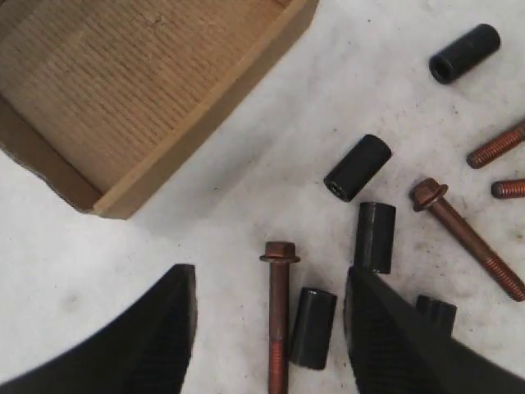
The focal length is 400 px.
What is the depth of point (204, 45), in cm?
23.1
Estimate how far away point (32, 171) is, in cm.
18.1
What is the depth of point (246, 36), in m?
0.232
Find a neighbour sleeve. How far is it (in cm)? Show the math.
Position in the image: (312, 327)
Opposite edges: (305, 367), (319, 290)
Size in the image = √((319 - 305)² + (367 - 290)²) = 78 px
True size ≈ 3.5 cm
Depth = focal length × true size / size in the image = 400 × 3.5 / 78 = 17.9 cm
